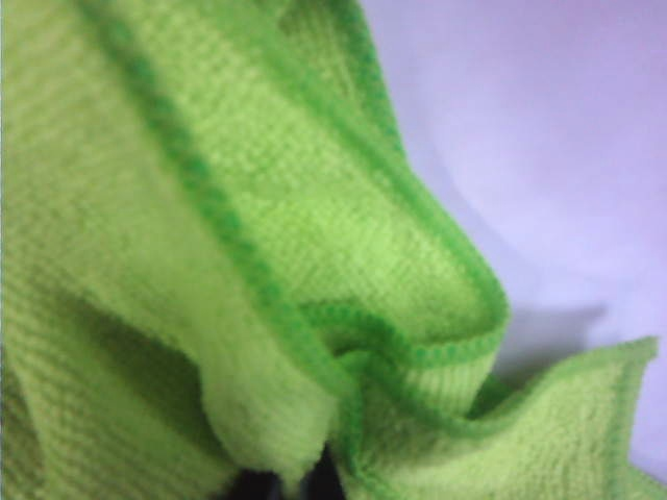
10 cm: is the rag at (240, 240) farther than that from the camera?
No
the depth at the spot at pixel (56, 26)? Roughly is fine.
Maybe 7 cm.
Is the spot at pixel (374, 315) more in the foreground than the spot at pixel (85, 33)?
No
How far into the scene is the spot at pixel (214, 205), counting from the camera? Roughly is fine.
8 cm.
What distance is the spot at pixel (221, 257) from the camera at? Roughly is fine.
Looks like 8 cm.
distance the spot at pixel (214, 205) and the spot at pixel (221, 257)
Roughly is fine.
1 cm
